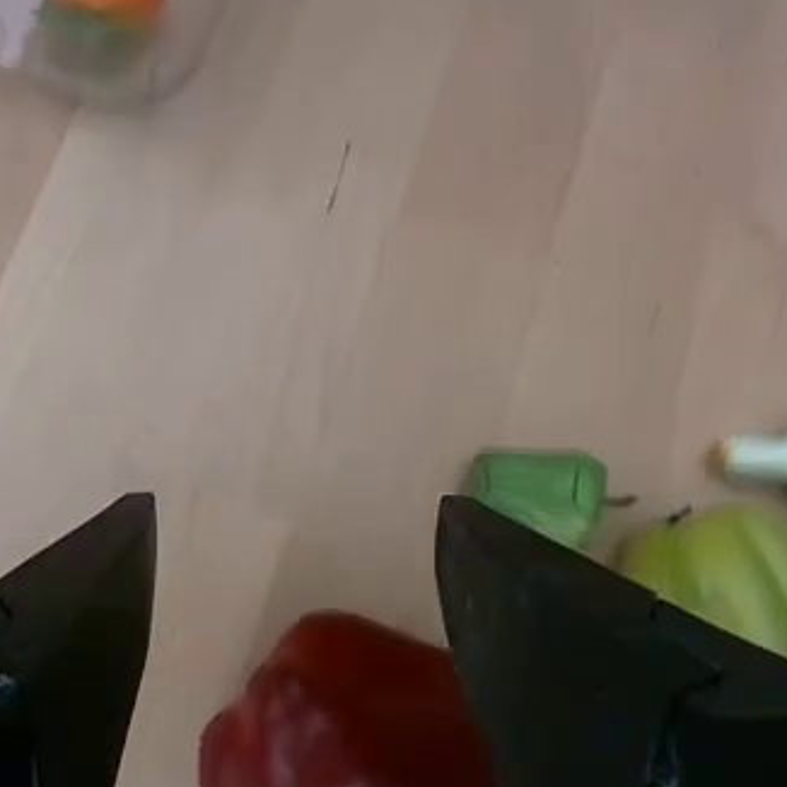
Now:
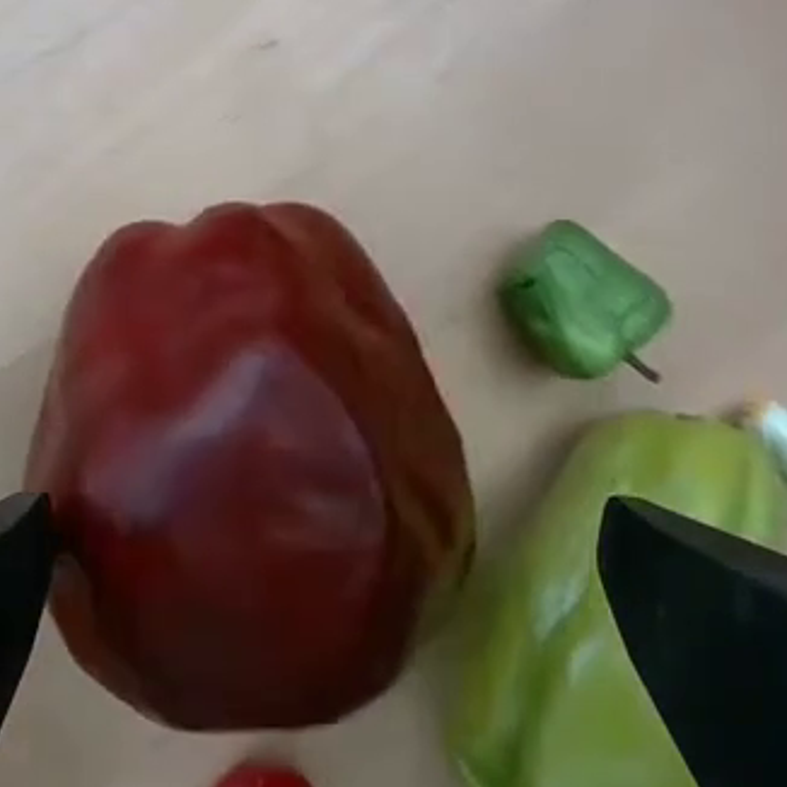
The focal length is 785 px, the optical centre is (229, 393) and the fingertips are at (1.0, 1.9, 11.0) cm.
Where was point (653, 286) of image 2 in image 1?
[576, 455]
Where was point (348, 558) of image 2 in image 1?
out of view
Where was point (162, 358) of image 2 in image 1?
out of view
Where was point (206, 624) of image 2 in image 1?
out of view
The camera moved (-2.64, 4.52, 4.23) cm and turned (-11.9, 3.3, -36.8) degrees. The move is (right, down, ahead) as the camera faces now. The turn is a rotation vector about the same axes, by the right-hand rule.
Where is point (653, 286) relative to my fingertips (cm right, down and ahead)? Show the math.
Same point in image 1: (576, 455)
Lens distortion: small
Corrected for the turn = (576, 455) rotated by (11.9, -3.3, 36.8) degrees = (468, 477)
Parallax in y = 477 - 286 = 191 px
Pixels from centre = 477 - 393 = 84 px
Depth = (focal length * move down - pixels from centre * move ahead) / parallax = (785 * 4.52 - 84 * 4.23) / 191 = (3548.2 - 355.32) / 191 = 3192.88 / 191 = 16.7 cm
Right of the camera = (x - centre x) * depth / focal length = (653 - 229) * 16.7 / 785 = 9.0 cm
Down from the camera = (y - centre y) * depth / focal length = (286 - 393) * 16.7 / 785 = -2.3 cm
From the fingertips = (right, down, depth) - fingertips = (9.0, -2.3, 16.7) - (1.0, 1.9, 11.0) = (8.0, -4.2, 5.7) cm
If I closed now, would that point be between the fingertips? no
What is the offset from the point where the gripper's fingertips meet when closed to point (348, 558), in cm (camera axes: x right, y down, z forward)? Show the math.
Same point in image 1: out of view, so can't triangulate
Estimated depth: about 9.8 cm
Right of the camera = (x - centre x) * depth / focal length = (348 - 229) * 9.8 / 785 = 1.5 cm
Down from the camera = (y - centre y) * depth / focal length = (558 - 393) * 9.8 / 785 = 2.1 cm
From the fingertips = (right, down, depth) - fingertips = (1.5, 2.1, 9.8) - (1.0, 1.9, 11.0) = (0.5, 0.2, -1.2) cm
If I closed now, would that point be between the fingertips? yes
